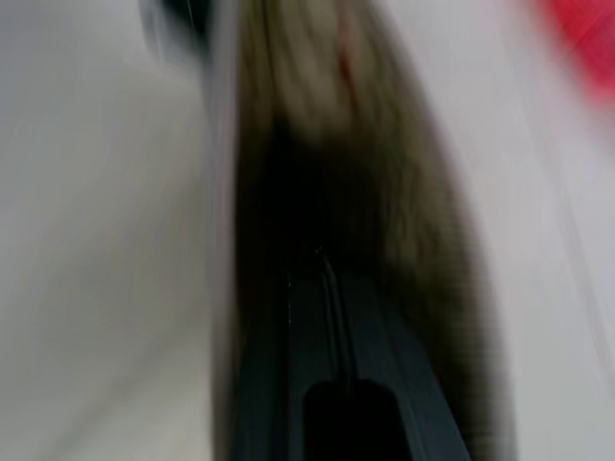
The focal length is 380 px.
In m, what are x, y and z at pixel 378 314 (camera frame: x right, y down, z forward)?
(0.013, 0.015, 0.066)

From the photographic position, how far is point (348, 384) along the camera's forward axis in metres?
0.057

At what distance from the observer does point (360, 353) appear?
60 mm

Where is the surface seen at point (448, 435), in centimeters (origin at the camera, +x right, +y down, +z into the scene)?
(2.1, 3.0, 5.4)

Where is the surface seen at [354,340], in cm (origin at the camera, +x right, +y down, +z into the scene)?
(0.8, 1.8, 6.2)

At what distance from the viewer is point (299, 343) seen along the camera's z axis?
0.061 meters

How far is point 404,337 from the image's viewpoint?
0.204ft

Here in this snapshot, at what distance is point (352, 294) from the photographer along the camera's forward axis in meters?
0.068

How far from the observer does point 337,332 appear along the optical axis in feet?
0.205

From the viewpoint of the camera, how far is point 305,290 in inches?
2.77

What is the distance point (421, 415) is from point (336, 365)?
0.046 feet

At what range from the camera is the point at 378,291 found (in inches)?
2.73

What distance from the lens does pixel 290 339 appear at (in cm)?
6.1
